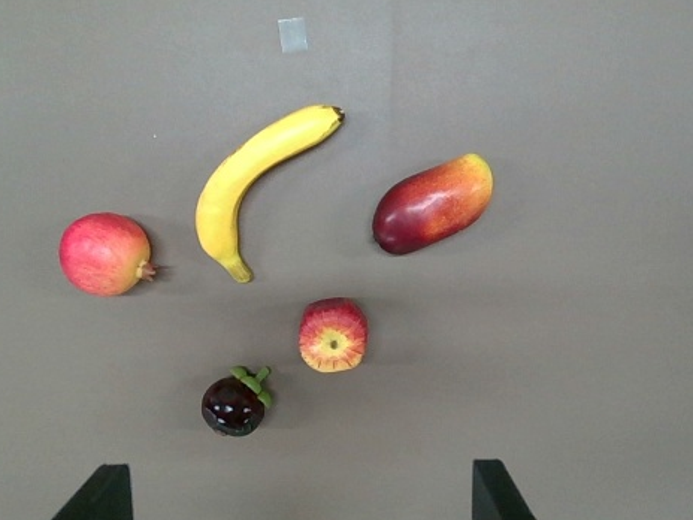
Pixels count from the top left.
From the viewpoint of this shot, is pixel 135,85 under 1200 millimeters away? Yes
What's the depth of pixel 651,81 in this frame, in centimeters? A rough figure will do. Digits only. 54
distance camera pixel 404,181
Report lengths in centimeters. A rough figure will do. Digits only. 52
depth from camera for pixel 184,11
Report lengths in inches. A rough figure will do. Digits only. 21
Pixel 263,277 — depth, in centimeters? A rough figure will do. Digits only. 58
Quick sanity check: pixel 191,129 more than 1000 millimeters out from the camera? No
